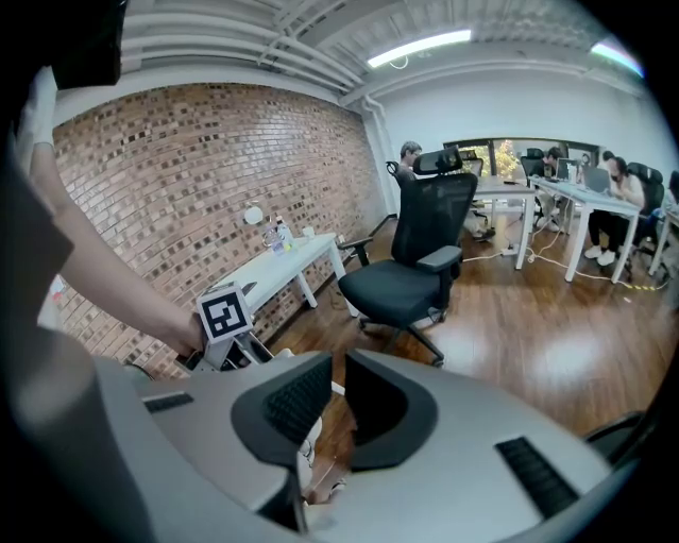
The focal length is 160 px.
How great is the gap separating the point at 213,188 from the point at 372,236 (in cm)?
242.3

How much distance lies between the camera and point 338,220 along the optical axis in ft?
6.67

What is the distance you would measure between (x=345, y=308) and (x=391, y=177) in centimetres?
257.1

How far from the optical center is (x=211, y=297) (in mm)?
186

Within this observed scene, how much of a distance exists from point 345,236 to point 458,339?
1.76 m

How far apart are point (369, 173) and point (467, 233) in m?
1.94

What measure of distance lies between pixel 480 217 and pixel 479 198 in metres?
1.53

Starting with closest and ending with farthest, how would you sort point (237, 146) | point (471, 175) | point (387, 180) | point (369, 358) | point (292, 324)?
point (369, 358)
point (471, 175)
point (237, 146)
point (292, 324)
point (387, 180)

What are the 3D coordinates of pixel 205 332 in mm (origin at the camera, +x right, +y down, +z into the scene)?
(-192, 89, 182)

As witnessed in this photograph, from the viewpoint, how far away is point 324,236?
1036 millimetres

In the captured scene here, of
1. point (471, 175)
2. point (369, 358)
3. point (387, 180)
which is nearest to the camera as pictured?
point (369, 358)

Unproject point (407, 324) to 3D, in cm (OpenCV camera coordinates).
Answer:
(26.1, 20.5, 57.2)

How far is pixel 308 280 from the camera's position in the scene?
66.57 inches

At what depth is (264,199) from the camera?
121.4 cm

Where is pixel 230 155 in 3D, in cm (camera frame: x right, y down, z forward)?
(-85.2, -89.8, 92.5)

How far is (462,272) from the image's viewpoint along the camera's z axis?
4.400 ft

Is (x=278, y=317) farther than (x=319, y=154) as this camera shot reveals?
No

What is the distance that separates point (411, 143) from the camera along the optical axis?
1.36 m

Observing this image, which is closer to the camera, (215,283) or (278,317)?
(215,283)

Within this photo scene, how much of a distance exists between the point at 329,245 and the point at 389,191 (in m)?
2.75

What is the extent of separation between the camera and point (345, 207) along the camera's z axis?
214.1 cm

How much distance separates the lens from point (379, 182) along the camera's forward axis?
9.913 ft

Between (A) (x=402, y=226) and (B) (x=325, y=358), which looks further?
(A) (x=402, y=226)
